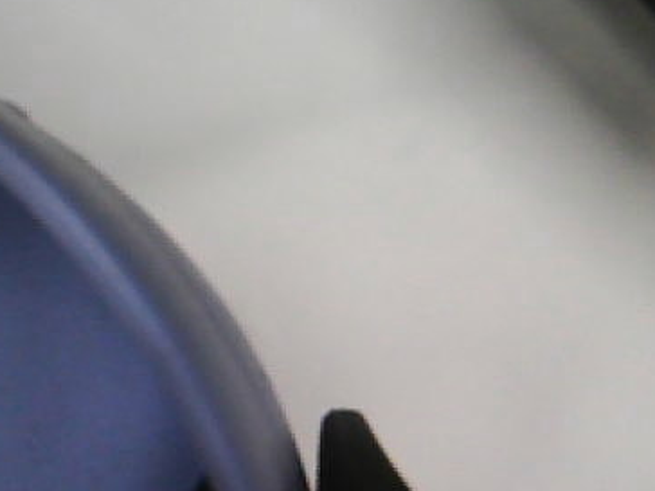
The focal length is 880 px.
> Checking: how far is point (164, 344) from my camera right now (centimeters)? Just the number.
10.8
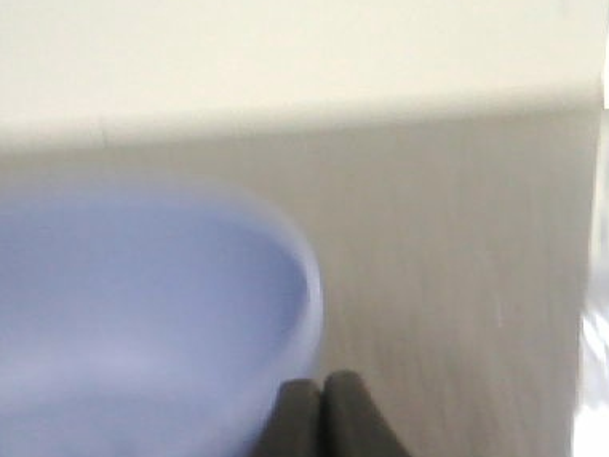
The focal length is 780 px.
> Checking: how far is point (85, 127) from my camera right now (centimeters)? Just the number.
56.9
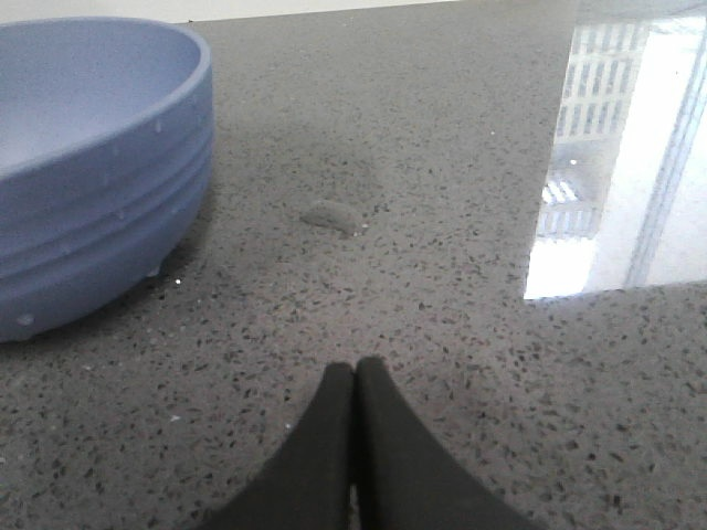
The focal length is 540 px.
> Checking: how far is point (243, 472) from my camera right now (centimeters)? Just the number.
13.8
